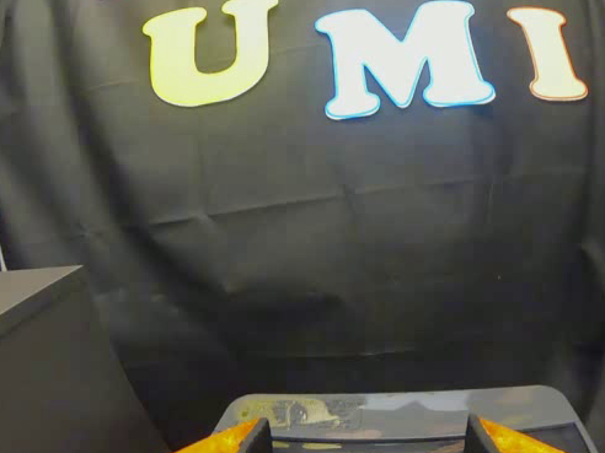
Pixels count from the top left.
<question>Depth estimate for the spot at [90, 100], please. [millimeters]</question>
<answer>802 mm</answer>
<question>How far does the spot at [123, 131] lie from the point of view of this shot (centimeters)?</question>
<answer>83.0 cm</answer>
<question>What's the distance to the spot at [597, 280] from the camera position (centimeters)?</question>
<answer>73.9 cm</answer>
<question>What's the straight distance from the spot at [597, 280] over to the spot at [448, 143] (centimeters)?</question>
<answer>52.1 cm</answer>
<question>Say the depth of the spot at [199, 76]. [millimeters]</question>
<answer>821 mm</answer>
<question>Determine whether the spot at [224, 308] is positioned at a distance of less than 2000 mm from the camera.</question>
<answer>yep</answer>
